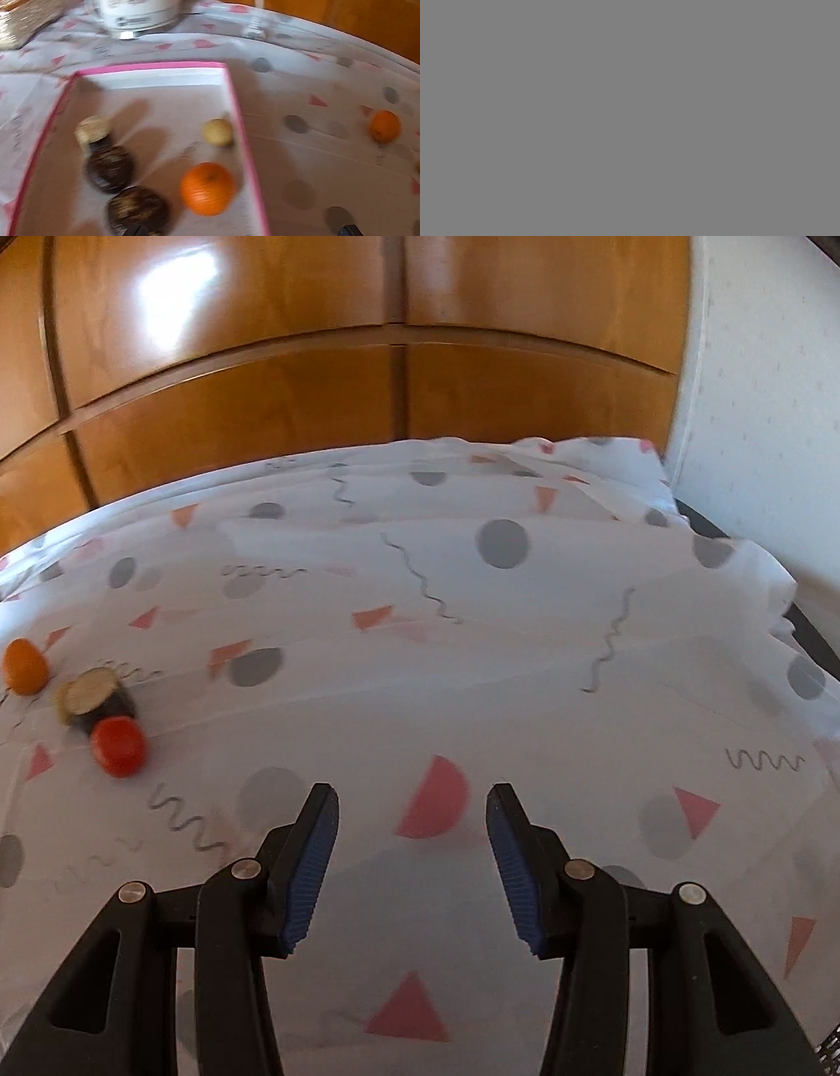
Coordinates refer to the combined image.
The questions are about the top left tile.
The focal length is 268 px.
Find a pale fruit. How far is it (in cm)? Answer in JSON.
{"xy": [218, 132], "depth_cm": 23.5}
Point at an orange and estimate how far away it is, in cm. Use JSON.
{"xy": [206, 189], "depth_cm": 17.8}
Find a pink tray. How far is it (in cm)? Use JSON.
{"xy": [260, 220], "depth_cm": 17.2}
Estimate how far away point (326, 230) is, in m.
0.206
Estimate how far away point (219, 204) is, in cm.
18.2
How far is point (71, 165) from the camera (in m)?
0.207
